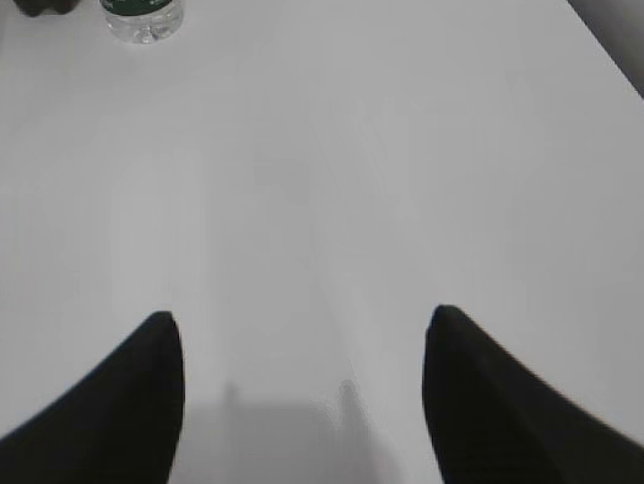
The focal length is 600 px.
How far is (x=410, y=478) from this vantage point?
0.265 meters

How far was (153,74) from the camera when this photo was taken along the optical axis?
42.3 centimetres

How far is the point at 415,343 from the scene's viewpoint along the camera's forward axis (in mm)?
299

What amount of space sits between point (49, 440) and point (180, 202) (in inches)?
11.34

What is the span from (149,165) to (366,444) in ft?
0.698

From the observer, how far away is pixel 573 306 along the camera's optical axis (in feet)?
1.010

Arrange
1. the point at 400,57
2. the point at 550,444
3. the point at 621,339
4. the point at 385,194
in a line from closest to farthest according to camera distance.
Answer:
the point at 550,444 → the point at 621,339 → the point at 385,194 → the point at 400,57

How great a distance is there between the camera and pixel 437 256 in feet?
1.073

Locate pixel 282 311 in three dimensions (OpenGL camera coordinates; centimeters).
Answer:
(-2.0, -3.6, -31.2)

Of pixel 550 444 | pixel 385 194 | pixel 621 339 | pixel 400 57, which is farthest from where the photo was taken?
pixel 400 57

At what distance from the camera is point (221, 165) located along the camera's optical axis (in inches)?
14.58

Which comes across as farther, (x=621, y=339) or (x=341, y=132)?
(x=341, y=132)

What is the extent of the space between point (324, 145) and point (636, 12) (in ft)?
0.847

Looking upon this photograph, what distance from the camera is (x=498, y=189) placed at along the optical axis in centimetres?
35.1

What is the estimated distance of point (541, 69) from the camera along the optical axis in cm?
40.7

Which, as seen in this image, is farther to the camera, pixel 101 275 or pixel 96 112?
pixel 96 112

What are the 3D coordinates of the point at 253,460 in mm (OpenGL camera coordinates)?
(-31, -97, -272)

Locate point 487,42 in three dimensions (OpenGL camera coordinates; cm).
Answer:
(11.6, 14.0, -42.5)

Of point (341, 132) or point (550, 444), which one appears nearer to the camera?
point (550, 444)

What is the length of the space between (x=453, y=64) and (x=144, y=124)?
0.698 ft

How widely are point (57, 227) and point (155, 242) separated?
6.0 centimetres

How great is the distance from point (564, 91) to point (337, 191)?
16.7 cm

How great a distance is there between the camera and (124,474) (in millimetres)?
86
